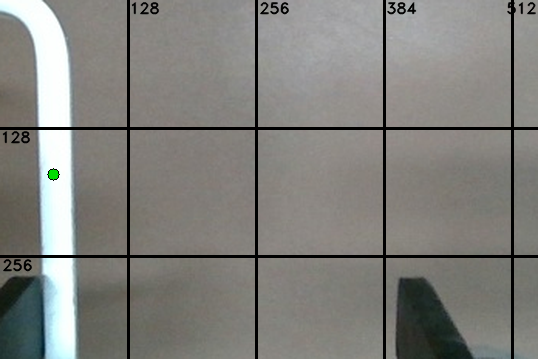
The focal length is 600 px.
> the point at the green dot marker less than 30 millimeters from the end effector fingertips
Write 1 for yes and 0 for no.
0
